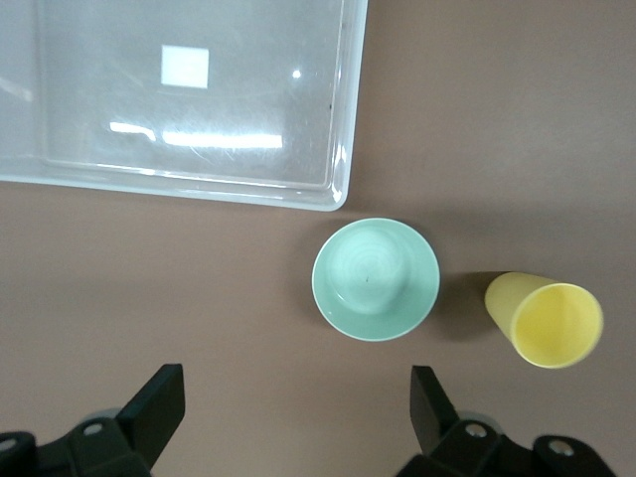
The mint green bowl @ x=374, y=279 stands 38mm high.
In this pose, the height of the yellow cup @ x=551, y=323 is 82mm.
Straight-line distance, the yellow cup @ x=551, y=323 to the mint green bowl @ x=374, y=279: 175mm.
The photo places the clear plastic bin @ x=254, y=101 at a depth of 376mm.
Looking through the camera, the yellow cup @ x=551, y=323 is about 370mm away.
